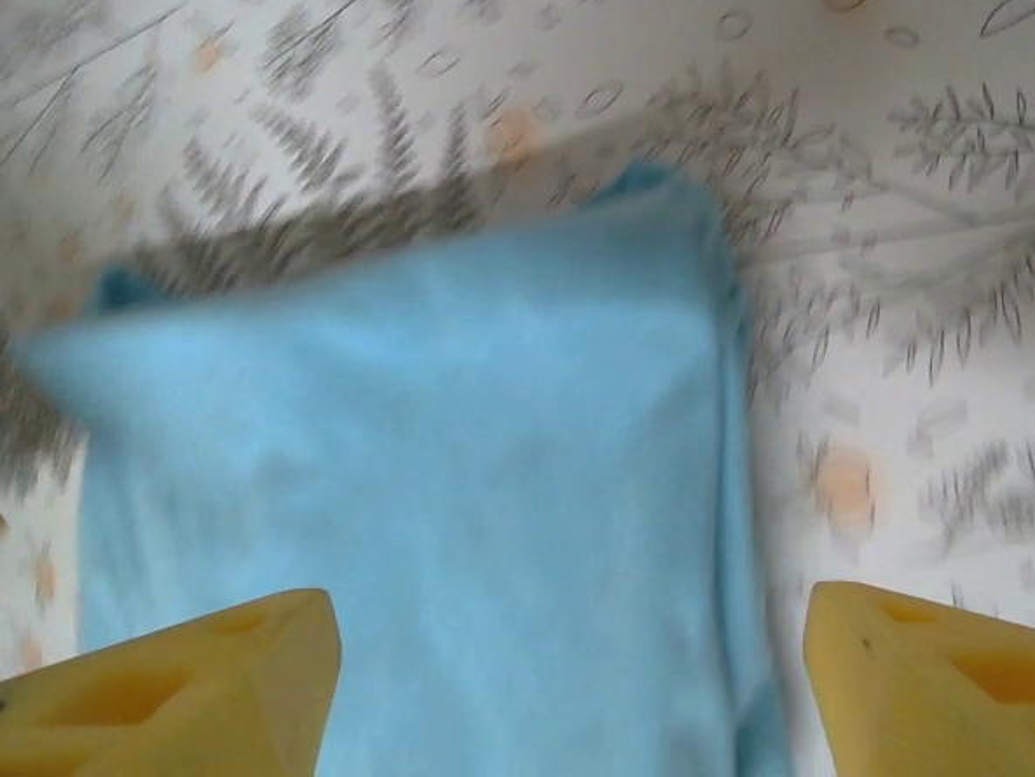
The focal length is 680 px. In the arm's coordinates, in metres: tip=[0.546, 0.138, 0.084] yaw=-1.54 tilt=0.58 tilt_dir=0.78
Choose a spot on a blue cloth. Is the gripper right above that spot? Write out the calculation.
Blue cloth: pixel (479, 437)
Where the gripper would land: (669, 526)
Error right in the image ≈ -0.044 m
Error up in the image ≈ 0.016 m
Image right, in the arm's axes = (cos(yaw), sin(yaw)) = (cos(-1.54), sin(-1.54)) = (0.031, -1.000)
Image up, in the arm's axes = (-sin(yaw), cos(yaw)) = (1.000, 0.031)
Move = error right × image right + error up × image up = -0.044 × (0.031, -1.000) + 0.016 × (1.000, 0.031) = (0.015, 0.044) m
New position = tip + move = (0.546, 0.138) + (0.015, 0.044) = (0.561, 0.182) m
Length of the move = √(0.015² + 0.044²) = 0.046 m
Lined up (within 0.02 m)? 0.046 ≥ 0.02, so no
